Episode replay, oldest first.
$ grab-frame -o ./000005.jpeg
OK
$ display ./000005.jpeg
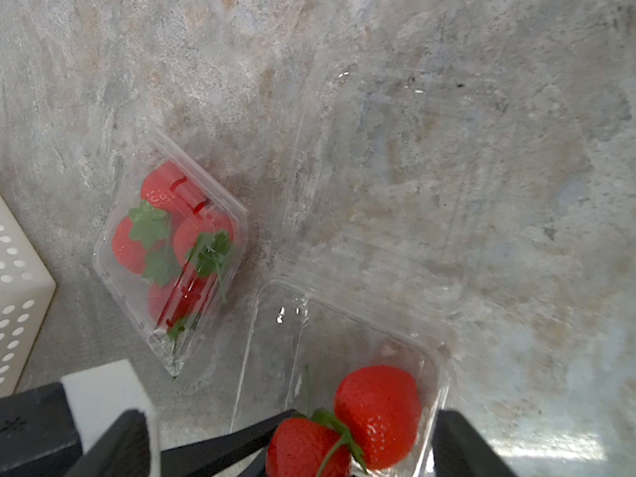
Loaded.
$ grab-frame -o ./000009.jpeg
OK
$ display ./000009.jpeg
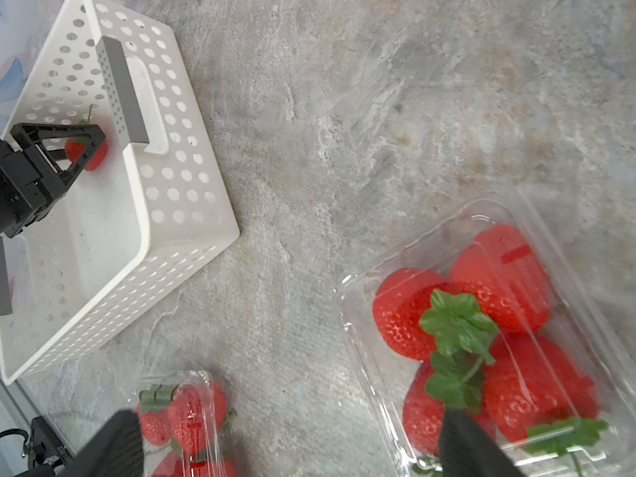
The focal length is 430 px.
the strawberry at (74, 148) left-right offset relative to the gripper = Left 0.227 m
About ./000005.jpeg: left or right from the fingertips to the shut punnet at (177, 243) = Left
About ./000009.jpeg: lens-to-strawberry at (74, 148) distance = 0.432 m
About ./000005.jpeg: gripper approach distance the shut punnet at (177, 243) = 0.143 m
